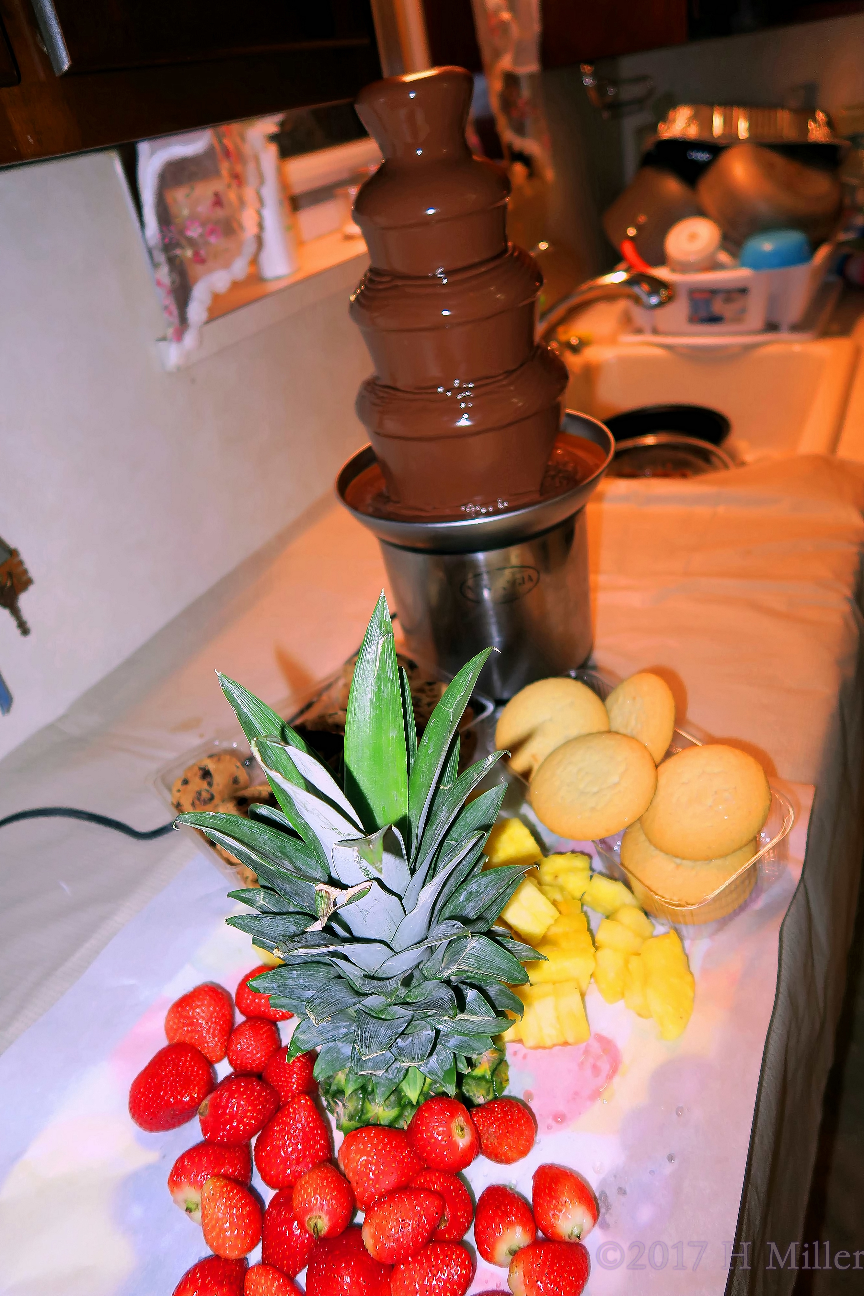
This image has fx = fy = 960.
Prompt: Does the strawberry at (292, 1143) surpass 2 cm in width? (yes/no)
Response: Yes.

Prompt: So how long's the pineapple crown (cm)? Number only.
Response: 22.5

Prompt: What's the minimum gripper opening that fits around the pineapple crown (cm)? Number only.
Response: 13.8

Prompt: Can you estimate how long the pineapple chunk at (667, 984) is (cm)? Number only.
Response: 5.3

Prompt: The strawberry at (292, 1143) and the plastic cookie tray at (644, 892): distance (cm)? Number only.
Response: 21.6

